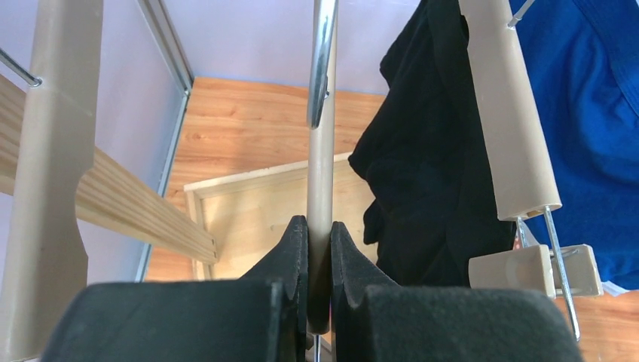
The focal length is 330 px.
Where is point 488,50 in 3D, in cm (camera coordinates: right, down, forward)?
(8.6, -7.0, 16.9)

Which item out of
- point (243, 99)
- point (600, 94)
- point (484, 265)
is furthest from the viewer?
point (243, 99)

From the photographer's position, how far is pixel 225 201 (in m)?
0.609

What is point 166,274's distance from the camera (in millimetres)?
556

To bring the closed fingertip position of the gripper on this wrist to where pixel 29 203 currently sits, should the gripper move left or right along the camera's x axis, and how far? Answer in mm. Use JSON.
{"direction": "left", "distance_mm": 103}

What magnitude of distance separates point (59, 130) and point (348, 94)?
659 millimetres

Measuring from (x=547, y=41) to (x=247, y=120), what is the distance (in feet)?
1.765

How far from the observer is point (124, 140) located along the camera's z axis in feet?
1.691

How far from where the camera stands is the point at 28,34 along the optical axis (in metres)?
0.326

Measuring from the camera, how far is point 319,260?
0.387 ft

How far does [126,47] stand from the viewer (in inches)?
19.57

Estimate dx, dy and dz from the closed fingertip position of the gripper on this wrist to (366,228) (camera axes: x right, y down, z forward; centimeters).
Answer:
(5.1, 3.4, 24.6)

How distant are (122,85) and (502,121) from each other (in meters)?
0.538

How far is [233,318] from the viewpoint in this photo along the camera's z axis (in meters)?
0.032

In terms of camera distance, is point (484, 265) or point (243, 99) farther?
point (243, 99)

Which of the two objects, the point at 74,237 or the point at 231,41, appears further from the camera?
the point at 231,41

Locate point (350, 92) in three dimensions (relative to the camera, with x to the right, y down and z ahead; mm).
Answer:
(56, -209, 741)

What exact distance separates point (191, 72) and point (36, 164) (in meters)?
0.658

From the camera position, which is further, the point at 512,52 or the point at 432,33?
the point at 432,33

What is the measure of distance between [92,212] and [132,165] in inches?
15.72

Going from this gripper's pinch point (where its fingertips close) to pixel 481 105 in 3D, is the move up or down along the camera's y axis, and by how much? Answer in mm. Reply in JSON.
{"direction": "up", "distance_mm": 60}

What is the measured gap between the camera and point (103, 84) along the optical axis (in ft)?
1.478

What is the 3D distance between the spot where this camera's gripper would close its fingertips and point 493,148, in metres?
0.092

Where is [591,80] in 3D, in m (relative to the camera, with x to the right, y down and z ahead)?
(0.232, -0.090, 0.279)

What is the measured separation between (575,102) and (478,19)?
0.180 m

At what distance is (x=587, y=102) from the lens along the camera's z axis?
28.3 cm

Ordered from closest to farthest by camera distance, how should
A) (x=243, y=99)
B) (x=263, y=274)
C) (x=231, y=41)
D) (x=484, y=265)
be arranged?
(x=263, y=274) < (x=484, y=265) < (x=231, y=41) < (x=243, y=99)
